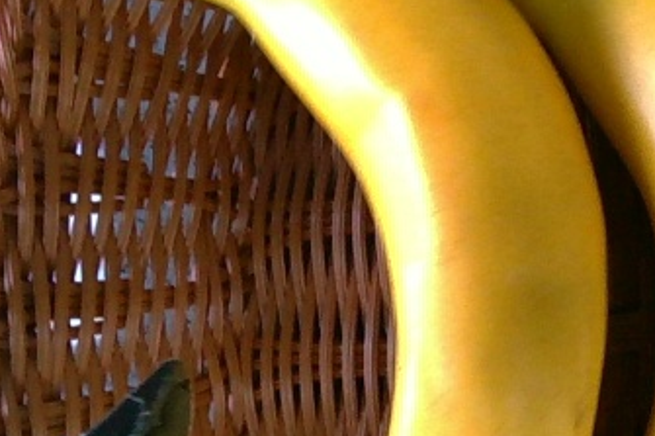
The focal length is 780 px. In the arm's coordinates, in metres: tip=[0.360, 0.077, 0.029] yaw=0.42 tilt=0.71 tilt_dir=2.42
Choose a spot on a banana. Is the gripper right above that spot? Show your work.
Banana: at (392, 36)
Spot straight below the gripper: (449, 377)
Offset right in the image ≈ -0.009 m
Offset up in the image ≈ 0.051 m
Image right, in the arm's axes = (cos(yaw), sin(yaw)) = (cos(0.42), sin(0.42)) = (0.913, 0.408)
Image up, in the arm's axes = (-sin(yaw), cos(yaw)) = (-0.408, 0.913)
Move = offset right × image right + offset up × image up = -0.009 × (0.913, 0.408) + 0.051 × (-0.408, 0.913) = (-0.029, 0.043) m
Goal = tip + move = (0.360, 0.077) + (-0.029, 0.043) = (0.331, 0.120) m
Length of the move = √((-0.029)² + 0.043²) = 0.052 m
Lined up (within 0.02 m)? 0.052 ≥ 0.02, so no
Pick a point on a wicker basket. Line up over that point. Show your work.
Wicker basket: at (153, 208)
Spot straight below the gripper: (449, 377)
Offset right in the image ≈ -0.074 m
Offset up in the image ≈ 0.030 m
Image right, in the arm's axes = (cos(yaw), sin(yaw)) = (cos(0.42), sin(0.42)) = (0.913, 0.408)
Image up, in the arm's axes = (-sin(yaw), cos(yaw)) = (-0.408, 0.913)
Move = offset right × image right + offset up × image up = -0.074 × (0.913, 0.408) + 0.030 × (-0.408, 0.913) = (-0.080, -0.003) m
Goal = tip + move = (0.360, 0.077) + (-0.080, -0.003) = (0.280, 0.074) m
Length of the move = √((-0.080)² + (-0.003)²) = 0.080 m
Lined up to begin with (within 0.02 m)? 0.080 ≥ 0.02, so no
